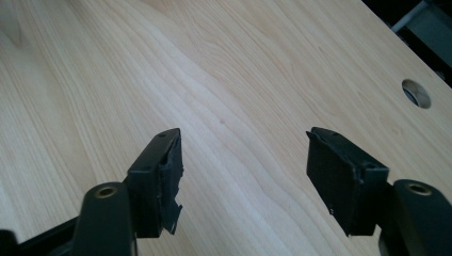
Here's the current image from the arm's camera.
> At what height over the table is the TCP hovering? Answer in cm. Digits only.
8.0
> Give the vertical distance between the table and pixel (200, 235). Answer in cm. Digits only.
0.0
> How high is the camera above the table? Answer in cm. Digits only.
17.6
